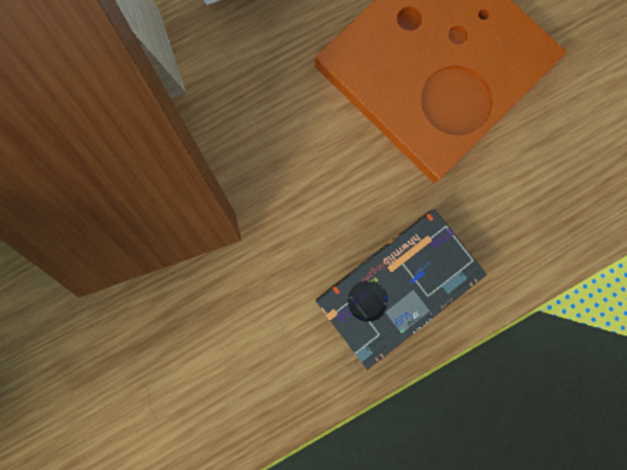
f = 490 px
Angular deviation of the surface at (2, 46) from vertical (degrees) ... 32
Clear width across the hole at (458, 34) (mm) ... 12
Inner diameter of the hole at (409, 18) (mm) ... 16
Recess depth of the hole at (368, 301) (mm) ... 17
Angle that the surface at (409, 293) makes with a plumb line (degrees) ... 90
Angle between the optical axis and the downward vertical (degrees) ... 2
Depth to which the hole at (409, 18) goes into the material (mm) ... 10
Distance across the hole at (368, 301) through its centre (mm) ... 24
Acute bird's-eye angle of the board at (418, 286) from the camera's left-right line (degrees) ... 37
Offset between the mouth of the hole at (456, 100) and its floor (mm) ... 4
